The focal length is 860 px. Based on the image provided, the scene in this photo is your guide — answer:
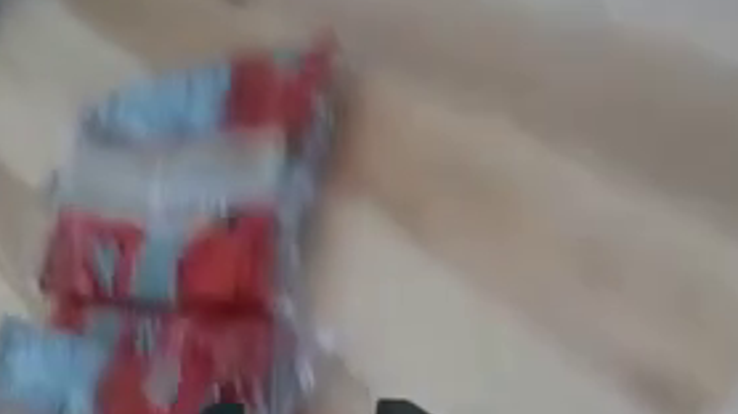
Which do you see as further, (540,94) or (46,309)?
(46,309)

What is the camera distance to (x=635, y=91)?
0.258m

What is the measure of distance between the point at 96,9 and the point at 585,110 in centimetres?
32.6

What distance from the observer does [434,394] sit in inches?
10.09

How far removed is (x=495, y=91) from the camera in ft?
0.946

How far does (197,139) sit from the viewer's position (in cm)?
34.9

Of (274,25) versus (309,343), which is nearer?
(309,343)

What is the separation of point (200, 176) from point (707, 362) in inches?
7.70

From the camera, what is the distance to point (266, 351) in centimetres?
27.6

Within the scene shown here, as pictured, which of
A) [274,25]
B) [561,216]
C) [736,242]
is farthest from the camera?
[274,25]

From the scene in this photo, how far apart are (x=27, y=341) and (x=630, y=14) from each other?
25.4 centimetres

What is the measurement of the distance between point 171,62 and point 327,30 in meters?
0.103

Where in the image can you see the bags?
[165,314]

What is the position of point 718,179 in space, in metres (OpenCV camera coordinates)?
(0.085, -0.006, 0.233)

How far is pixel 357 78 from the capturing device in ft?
1.088

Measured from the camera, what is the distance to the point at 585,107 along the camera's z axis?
0.266 meters

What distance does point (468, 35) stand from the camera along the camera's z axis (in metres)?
0.306

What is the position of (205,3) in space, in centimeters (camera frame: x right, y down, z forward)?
(-7.9, -9.7, 42.0)
